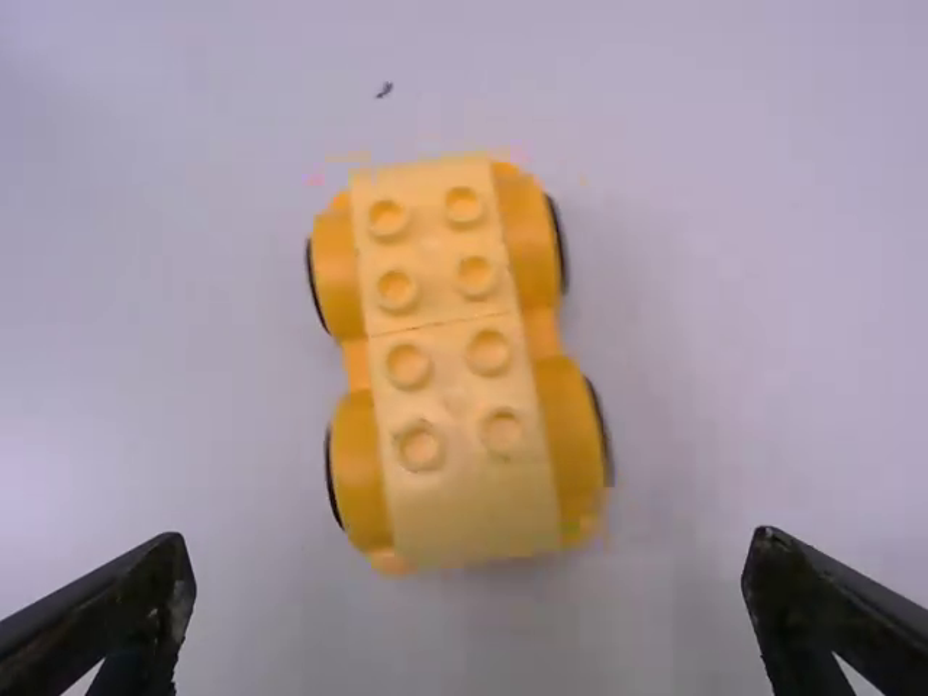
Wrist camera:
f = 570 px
Q: Please estimate how far the car lies ahead of the gripper tips along its pointing axis. [centimeters] Tell me briefly.
A: About 2.9 cm along the axis.
Q: how much up/down does the arm need to go, in the gripper's frame, to face the car straight on
[centimeters] Tell me briefly.
A: Around 2.2 cm up, I think.
Q: If I wanted my jaws lined up with the car, how far would I slide sideways, in centimeters? Tell me briefly.
A: Approximately 0.4 cm left.
